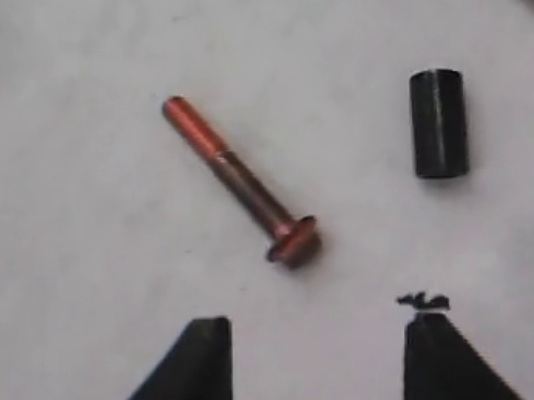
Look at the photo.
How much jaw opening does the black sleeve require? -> approx. 0.017 metres
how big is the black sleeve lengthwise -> approx. 0.035 metres
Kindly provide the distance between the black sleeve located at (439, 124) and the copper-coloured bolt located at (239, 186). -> approx. 0.066 metres
